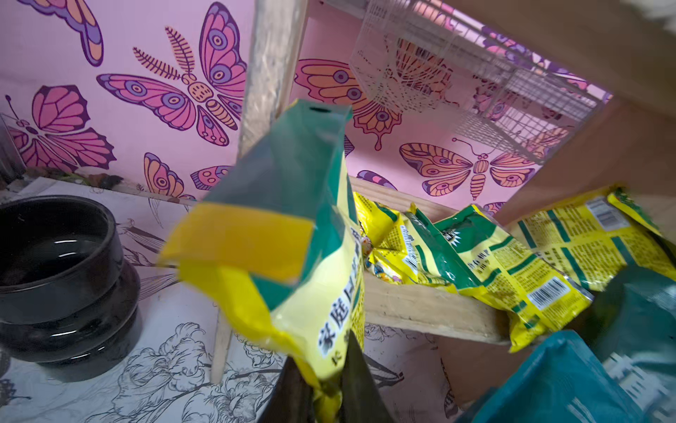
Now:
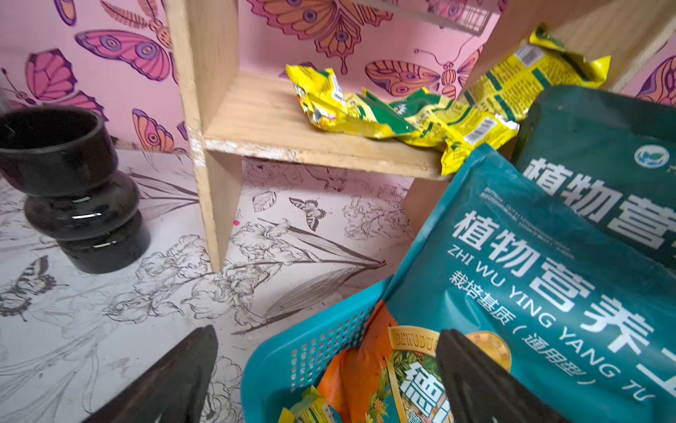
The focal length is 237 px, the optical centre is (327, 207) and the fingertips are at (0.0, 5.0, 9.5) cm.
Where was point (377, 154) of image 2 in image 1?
[435, 313]
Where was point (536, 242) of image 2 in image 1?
out of view
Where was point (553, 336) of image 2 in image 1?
out of view
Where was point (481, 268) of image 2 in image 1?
out of view
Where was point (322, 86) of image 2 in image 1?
[388, 236]
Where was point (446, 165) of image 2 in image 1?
[516, 344]
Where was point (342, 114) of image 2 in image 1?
[411, 281]
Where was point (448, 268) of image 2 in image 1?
out of view
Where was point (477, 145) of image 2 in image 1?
[547, 313]
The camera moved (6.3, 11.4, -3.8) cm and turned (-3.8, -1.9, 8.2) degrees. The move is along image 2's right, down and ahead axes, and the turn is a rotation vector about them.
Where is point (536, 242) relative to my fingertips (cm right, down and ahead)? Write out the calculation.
Match in image 1: out of view, so can't triangulate
Depth ≈ 18.9 cm
Right of the camera ≈ 16.7 cm
Down from the camera ≈ 2.6 cm
From the fingertips = (right, down, depth) - fingertips = (16.7, 2.6, 18.9) - (0.0, 5.0, 9.5) = (16.7, -2.4, 9.4) cm
Is that point where the fingertips would close? no
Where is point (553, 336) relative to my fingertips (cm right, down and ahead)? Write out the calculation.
Match in image 1: out of view, so can't triangulate
Depth ≈ 16.0 cm
Right of the camera ≈ 15.4 cm
Down from the camera ≈ 8.2 cm
From the fingertips = (right, down, depth) - fingertips = (15.4, 8.2, 16.0) - (0.0, 5.0, 9.5) = (15.4, 3.2, 6.5) cm
Is that point where the fingertips would close? no
